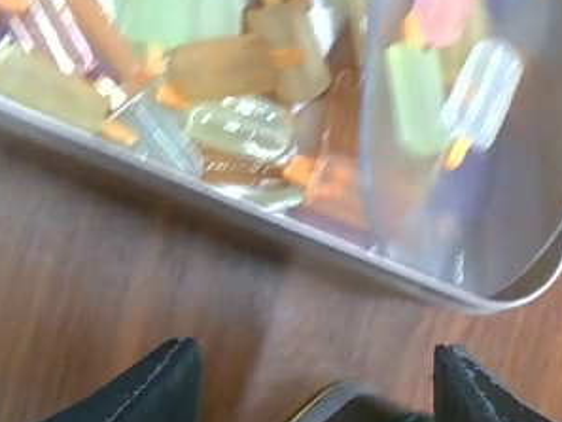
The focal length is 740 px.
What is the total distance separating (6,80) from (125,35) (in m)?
0.030

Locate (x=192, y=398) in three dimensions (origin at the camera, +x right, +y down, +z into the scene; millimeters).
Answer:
(-17, 36, 142)

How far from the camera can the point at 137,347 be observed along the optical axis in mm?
194

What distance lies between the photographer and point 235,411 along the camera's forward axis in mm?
202

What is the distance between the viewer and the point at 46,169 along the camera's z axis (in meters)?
0.189

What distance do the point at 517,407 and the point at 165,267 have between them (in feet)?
0.376

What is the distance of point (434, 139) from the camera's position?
19.3cm

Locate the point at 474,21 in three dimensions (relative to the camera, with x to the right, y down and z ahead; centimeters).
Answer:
(5.0, -4.9, 18.8)

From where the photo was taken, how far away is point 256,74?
0.642ft

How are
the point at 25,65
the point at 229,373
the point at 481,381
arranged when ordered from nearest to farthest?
the point at 481,381 → the point at 25,65 → the point at 229,373

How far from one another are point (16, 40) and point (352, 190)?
92 mm

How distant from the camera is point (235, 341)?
202 mm

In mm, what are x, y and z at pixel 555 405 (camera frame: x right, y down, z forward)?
(91, 65, 234)

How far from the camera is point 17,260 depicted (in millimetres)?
186

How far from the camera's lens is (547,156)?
0.180 m

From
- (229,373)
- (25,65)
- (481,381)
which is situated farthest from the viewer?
(229,373)

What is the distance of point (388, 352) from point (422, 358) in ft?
0.039

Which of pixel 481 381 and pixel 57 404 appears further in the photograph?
pixel 57 404

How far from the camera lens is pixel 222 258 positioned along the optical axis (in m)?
0.201

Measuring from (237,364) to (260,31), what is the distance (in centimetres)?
8.9

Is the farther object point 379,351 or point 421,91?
point 379,351

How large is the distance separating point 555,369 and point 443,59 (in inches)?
4.44
